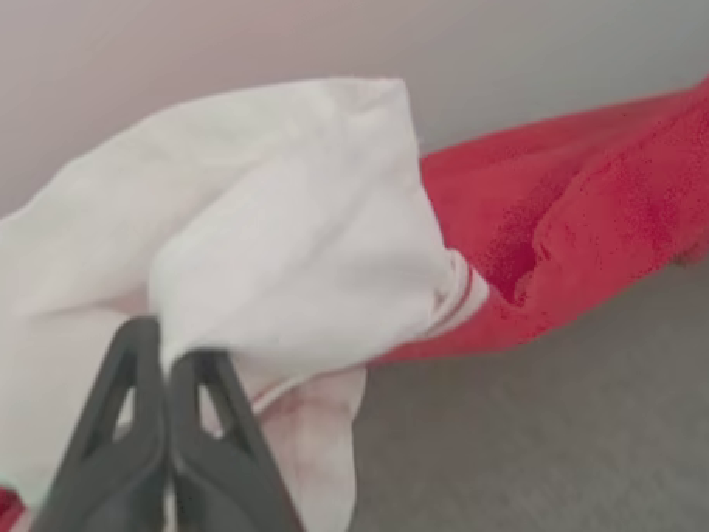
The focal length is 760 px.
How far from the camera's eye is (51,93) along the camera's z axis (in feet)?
0.875

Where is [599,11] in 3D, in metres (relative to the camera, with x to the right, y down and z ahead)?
(0.116, -0.123, 0.394)

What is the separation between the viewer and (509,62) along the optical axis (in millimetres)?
389

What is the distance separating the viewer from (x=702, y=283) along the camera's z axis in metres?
0.312

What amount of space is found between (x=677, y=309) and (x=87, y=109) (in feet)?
0.743

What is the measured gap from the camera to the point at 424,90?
37.6cm

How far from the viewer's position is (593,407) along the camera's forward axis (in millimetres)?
266

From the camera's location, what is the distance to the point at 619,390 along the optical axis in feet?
0.895

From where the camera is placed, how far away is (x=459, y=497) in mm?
237

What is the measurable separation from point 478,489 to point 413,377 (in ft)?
0.134

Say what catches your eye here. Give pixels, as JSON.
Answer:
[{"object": "garment", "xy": [630, 200]}]

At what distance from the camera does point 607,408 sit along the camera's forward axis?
0.267m

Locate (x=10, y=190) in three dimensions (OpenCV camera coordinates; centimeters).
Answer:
(-14.0, -3.0, 29.1)
